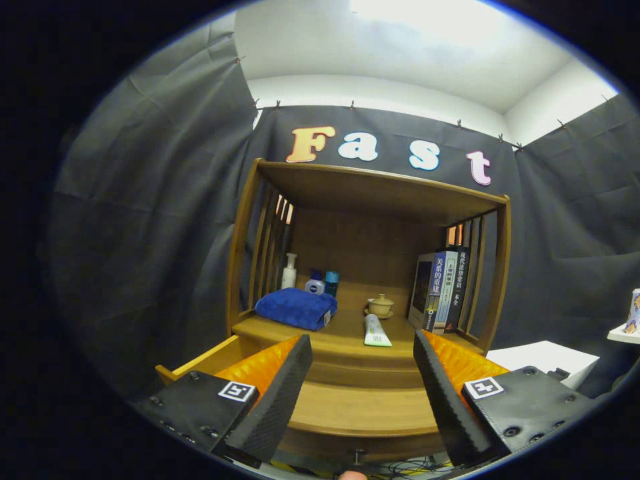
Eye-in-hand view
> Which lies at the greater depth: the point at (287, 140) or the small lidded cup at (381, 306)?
point at (287, 140)
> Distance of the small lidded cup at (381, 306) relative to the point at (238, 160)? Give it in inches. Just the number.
47.0
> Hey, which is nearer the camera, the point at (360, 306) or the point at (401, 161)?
point at (360, 306)
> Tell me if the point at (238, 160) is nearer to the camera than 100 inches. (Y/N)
Y
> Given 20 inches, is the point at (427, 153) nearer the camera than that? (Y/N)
N
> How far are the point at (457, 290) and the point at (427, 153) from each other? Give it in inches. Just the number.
38.5
